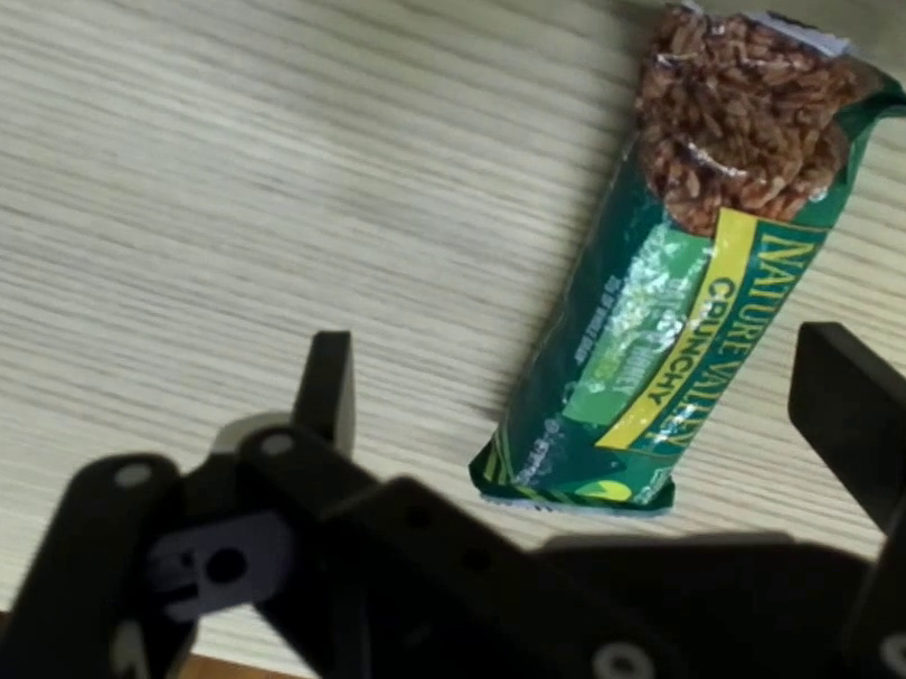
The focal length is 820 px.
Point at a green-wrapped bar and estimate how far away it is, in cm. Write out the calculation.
Pixel: (671, 303)
Edges: (619, 510), (823, 31)
Apparent span = √((823 − 619)² + (510 − 31)²) = 521 px
Physical span ≈ 11.7 cm
Distance = focal length × physical span / apparent span = 820 × 11.7 / 521 = 18.4 cm
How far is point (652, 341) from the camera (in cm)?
17.4
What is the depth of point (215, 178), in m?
0.185
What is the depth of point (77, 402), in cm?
22.4
